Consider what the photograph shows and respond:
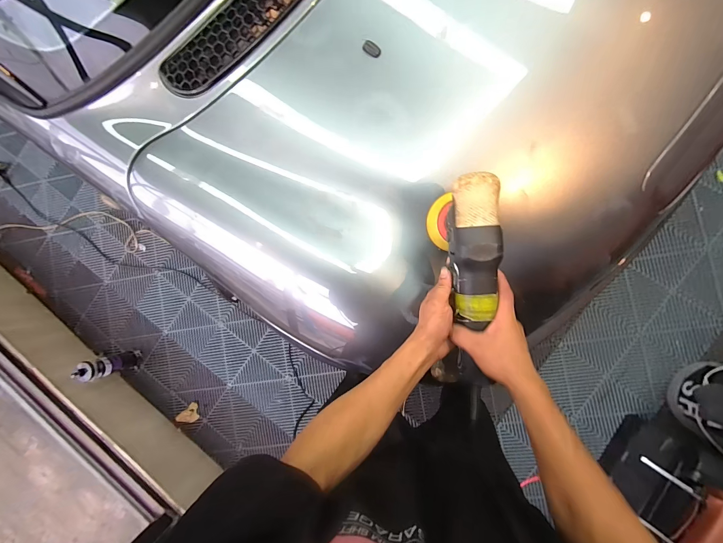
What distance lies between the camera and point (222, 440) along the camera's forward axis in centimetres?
135.1

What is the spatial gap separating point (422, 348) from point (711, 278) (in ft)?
4.274

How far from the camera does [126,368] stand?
137.0 cm

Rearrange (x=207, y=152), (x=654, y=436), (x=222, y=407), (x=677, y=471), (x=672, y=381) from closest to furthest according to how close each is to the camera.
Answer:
(x=207, y=152) → (x=677, y=471) → (x=654, y=436) → (x=672, y=381) → (x=222, y=407)

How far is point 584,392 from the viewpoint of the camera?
115.7cm

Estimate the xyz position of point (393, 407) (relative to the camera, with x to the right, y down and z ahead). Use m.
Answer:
(0.042, 0.182, 0.421)

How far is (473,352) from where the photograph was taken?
41.7cm

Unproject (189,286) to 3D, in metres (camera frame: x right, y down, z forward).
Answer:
(-0.773, 0.066, 1.414)

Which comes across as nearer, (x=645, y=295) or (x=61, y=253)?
(x=645, y=295)

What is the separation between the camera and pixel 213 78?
0.536 meters

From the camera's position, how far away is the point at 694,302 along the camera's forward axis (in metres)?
1.101

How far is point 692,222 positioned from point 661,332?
404mm

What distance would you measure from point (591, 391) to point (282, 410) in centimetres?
119.1

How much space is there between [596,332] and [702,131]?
0.845 meters

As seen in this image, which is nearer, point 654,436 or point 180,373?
point 654,436

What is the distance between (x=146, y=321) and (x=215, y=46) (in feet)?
4.362

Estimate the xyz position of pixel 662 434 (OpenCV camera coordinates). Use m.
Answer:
(0.912, 0.495, 0.957)

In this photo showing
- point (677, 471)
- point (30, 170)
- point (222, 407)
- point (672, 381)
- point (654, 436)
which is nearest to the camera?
point (677, 471)

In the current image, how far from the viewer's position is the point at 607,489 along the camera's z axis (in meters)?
0.328

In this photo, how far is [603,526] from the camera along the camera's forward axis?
0.314m

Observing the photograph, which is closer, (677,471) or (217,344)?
(677,471)

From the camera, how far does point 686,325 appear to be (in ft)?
3.622

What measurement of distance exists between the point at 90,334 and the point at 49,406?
335mm
